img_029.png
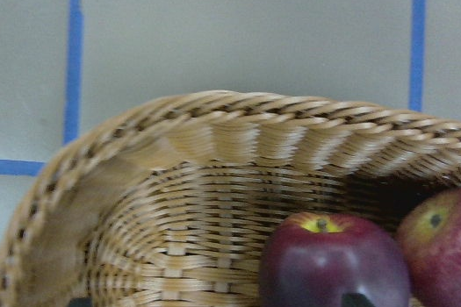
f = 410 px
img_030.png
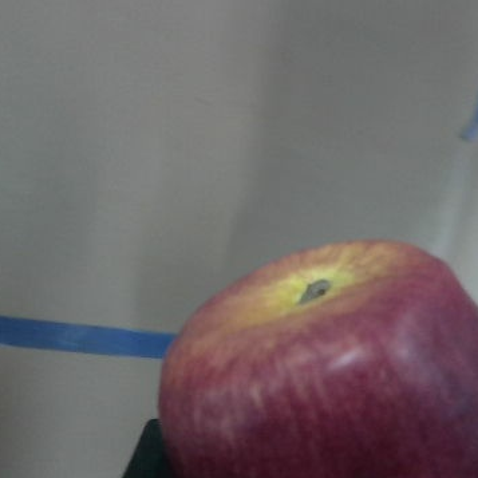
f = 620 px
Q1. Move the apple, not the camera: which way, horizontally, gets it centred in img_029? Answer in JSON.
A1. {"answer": "left"}

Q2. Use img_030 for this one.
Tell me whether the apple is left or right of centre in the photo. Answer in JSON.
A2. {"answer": "right"}

